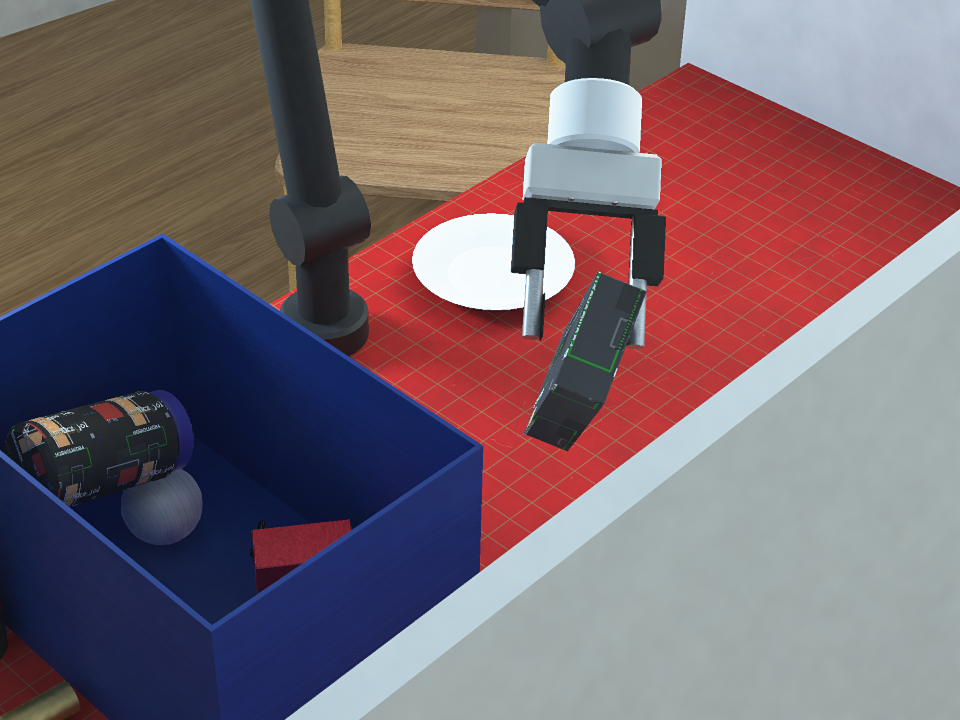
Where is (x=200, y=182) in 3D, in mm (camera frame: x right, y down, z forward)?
(-554, -352, 3566)

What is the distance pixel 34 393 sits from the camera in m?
1.506

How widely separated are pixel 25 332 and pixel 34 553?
20.4 centimetres

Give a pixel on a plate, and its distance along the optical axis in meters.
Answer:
(482,262), 1.878 meters

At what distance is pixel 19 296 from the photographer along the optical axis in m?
3.269

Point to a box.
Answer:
(585,361)

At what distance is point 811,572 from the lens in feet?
3.216

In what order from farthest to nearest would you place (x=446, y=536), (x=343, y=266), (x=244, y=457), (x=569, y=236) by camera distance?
(x=569, y=236) > (x=343, y=266) > (x=244, y=457) > (x=446, y=536)

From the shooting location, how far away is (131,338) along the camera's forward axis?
61.51 inches

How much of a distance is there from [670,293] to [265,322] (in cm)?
53.1

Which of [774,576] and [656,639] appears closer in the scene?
[656,639]

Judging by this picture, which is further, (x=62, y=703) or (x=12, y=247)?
(x=12, y=247)

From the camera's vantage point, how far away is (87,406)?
145.9 cm

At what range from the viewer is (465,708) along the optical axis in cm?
74.3

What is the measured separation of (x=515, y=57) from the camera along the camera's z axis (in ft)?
10.037

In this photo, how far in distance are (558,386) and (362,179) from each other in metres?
1.538

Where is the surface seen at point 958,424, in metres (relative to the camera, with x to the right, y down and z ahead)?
(0.280, 0.038, 1.052)

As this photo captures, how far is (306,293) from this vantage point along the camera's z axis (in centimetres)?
172.4

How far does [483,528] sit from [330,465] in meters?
0.160
